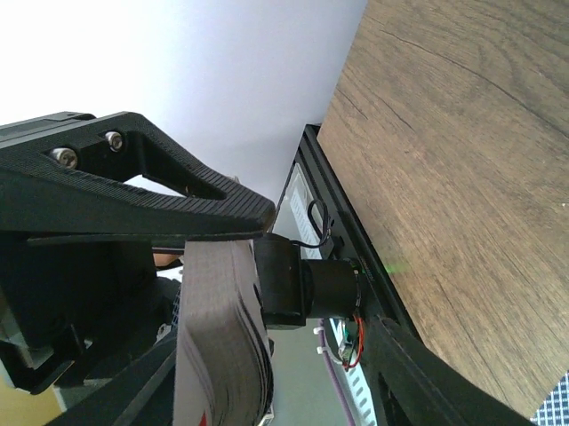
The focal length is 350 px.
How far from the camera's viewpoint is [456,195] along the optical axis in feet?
0.877

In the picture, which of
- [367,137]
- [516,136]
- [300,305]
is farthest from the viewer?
[367,137]

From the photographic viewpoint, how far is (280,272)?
1.055 feet

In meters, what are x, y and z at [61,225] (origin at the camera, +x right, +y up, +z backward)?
(-0.061, -0.004, -0.094)

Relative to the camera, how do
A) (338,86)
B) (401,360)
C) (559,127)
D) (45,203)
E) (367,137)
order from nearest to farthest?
(401,360) < (45,203) < (559,127) < (367,137) < (338,86)

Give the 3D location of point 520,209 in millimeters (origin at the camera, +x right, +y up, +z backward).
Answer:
(151, 2, -218)

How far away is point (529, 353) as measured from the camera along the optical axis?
0.205 meters

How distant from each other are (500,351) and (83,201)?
0.828ft

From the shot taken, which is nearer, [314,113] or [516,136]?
[516,136]

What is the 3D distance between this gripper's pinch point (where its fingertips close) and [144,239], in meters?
0.049

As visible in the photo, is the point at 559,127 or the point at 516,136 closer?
the point at 559,127

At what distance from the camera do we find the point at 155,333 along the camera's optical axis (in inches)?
5.87

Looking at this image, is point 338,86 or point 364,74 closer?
point 364,74

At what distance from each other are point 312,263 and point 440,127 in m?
0.175

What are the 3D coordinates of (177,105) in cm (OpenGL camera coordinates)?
(-15.8, 16.2, -51.7)

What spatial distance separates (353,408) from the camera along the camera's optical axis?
14.73 inches

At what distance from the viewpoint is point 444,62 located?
290mm

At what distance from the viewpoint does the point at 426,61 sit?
0.312 meters

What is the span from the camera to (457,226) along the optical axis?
26.4 centimetres

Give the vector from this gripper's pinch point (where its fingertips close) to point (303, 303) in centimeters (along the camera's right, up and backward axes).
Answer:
(1.8, -5.3, -23.9)

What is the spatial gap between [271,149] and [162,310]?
1.552ft

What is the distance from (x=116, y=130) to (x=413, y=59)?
30.2cm

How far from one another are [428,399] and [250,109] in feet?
1.736

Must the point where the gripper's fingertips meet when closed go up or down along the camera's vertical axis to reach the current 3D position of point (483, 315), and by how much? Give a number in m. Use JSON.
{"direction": "down", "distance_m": 0.036}

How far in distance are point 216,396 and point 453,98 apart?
0.284 meters

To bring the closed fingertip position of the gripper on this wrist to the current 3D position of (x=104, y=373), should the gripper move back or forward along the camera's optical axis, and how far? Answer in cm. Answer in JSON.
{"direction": "forward", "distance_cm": 3.1}

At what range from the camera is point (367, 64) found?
0.410 meters
